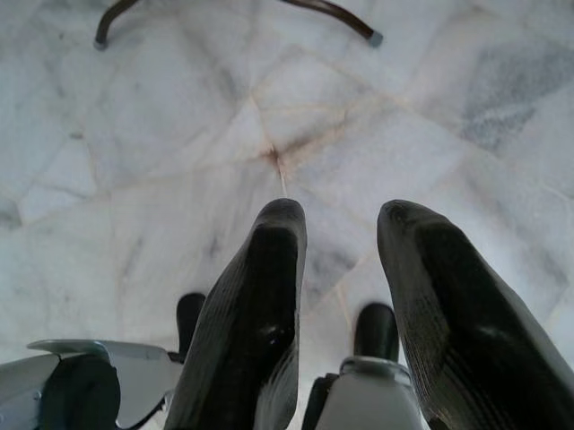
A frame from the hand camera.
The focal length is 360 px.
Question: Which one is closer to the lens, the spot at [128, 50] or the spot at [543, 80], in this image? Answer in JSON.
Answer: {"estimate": "spot at [543, 80]"}

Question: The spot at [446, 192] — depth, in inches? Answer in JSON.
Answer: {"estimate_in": 25.7}

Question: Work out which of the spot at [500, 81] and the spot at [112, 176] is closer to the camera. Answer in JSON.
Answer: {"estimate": "spot at [500, 81]"}

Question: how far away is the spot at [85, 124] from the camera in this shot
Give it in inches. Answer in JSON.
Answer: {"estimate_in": 33.7}

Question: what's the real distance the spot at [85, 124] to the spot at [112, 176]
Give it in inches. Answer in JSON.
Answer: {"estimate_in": 6.5}

